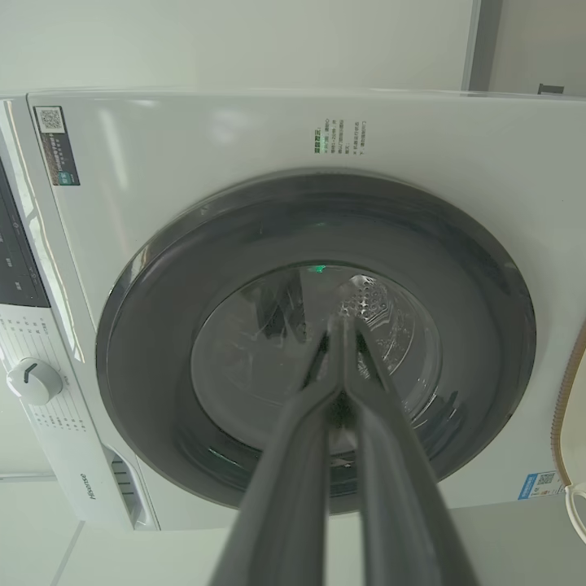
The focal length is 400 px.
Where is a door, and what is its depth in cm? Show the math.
Location: (150, 325)
Edges: (96, 361), (531, 305)
Span in the image = sqrt((531 - 96)^2 + (361 - 305)^2) = 439 px
True span: about 43.4 cm
Depth = focal length * true span / span in the image = 400 * 43.4 / 439 = 39.5 cm
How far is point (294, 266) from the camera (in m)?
0.392
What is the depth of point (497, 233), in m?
0.406
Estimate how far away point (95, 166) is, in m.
0.347
